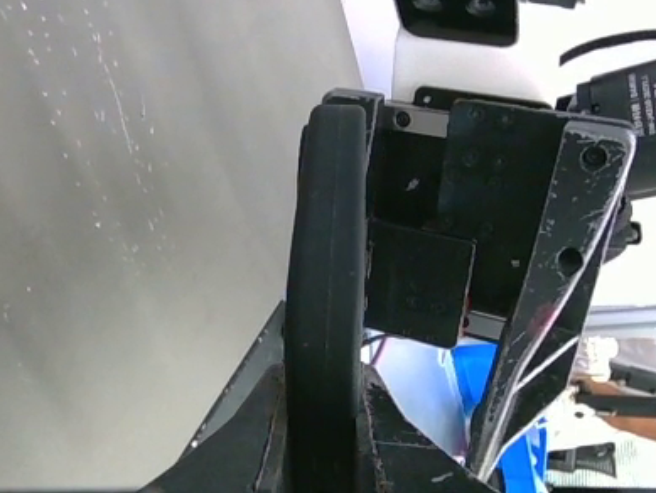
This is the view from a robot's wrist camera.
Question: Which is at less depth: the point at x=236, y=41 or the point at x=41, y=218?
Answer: point at x=41, y=218

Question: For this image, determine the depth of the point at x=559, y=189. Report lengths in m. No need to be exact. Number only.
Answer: 0.21

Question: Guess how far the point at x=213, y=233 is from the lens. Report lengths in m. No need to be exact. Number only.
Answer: 0.42

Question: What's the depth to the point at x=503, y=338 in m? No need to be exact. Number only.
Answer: 0.21

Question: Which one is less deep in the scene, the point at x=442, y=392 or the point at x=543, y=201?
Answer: point at x=543, y=201

